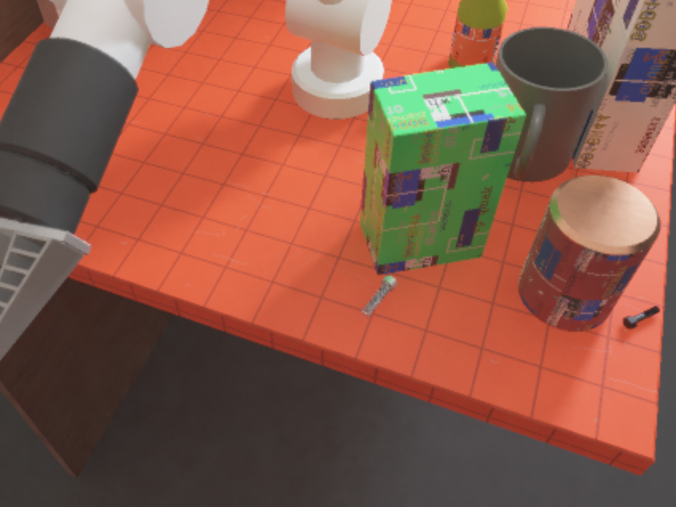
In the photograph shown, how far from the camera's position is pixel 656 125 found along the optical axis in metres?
0.62

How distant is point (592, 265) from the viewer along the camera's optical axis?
490 mm

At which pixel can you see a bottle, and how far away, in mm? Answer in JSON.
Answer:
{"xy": [479, 21], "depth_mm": 697}

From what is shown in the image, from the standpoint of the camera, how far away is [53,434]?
1138mm

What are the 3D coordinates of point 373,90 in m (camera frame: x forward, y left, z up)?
(0.489, -0.026, 0.119)

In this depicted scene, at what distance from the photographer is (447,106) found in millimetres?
477

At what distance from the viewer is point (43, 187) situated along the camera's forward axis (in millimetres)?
354

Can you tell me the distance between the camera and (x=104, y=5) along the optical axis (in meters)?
0.38

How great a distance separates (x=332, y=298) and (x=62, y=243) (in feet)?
0.89

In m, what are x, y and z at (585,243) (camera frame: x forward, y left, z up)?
(0.480, -0.169, 0.008)

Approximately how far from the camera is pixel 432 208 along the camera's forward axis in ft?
1.75

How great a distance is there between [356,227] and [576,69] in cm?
25.2

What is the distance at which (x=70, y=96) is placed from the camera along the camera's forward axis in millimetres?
363

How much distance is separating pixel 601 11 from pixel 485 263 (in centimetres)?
25.5
